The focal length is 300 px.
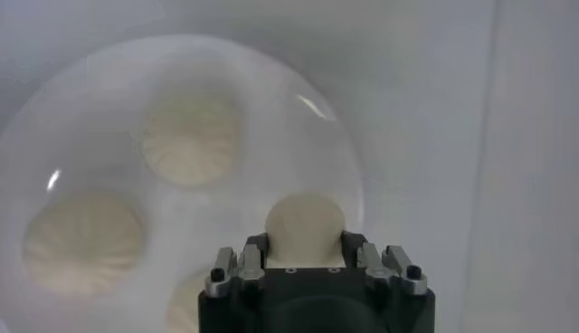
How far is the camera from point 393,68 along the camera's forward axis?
317mm

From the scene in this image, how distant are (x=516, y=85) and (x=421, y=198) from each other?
176 mm

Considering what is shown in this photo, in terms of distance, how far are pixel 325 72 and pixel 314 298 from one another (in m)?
0.218

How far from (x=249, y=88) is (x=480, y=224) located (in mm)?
315

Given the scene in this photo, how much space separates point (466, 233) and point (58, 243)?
0.417m

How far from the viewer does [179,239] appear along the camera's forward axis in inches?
10.26

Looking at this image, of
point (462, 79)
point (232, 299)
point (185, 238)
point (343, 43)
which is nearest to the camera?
point (232, 299)

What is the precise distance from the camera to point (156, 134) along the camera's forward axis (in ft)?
0.805

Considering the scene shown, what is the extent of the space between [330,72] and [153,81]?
0.528 ft

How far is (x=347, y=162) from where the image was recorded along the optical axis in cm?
29.1

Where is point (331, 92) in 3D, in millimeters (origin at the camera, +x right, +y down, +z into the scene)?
(38, -76, 296)

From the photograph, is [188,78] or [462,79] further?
[462,79]

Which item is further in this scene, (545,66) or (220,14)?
(545,66)

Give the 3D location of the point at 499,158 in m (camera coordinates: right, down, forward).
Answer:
(0.250, -0.014, 0.359)

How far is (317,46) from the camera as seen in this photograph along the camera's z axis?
28.8 cm

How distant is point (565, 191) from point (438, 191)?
4.79 inches

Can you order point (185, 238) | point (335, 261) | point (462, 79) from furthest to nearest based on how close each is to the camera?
point (462, 79) → point (185, 238) → point (335, 261)

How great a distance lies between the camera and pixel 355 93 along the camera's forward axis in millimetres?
305

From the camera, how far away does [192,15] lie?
25.2 cm

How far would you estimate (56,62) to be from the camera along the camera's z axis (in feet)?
0.741

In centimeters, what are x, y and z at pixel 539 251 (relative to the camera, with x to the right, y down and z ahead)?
(27.1, 8.9, 32.7)

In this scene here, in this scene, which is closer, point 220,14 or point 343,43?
point 220,14

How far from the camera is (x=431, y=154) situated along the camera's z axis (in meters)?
0.342
